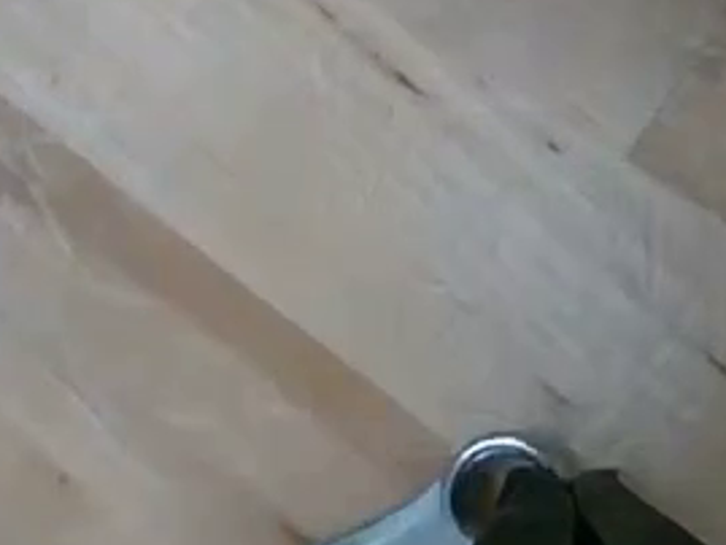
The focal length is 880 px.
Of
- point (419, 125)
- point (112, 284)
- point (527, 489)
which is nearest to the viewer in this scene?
point (527, 489)

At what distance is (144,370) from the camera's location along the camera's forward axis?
131mm

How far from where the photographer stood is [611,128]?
103 mm

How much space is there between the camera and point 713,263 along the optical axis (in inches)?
3.77

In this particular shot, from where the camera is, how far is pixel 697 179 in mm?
97

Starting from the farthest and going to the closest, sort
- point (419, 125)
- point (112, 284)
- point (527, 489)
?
point (112, 284) → point (419, 125) → point (527, 489)

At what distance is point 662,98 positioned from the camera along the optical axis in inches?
3.94

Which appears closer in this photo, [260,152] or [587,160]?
[587,160]

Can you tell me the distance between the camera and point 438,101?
0.113 m

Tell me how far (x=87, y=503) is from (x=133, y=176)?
0.160 feet

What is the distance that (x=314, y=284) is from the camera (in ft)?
0.391

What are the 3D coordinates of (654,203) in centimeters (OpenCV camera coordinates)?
(3.4, -0.8, 10.0)

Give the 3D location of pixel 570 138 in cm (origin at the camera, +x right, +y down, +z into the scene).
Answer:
(2.5, -1.6, 10.5)

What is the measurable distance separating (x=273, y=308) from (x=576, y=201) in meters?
0.044

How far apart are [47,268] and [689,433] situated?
0.320 ft

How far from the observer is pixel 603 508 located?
0.283 ft

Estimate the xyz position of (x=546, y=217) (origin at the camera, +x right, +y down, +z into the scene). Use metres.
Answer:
(0.023, -0.007, 0.105)

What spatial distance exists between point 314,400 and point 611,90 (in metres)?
0.055

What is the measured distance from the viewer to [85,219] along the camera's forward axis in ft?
0.452

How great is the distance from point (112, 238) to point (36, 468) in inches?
1.47

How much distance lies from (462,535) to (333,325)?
0.106 ft

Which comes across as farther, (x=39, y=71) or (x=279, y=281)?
(x=39, y=71)
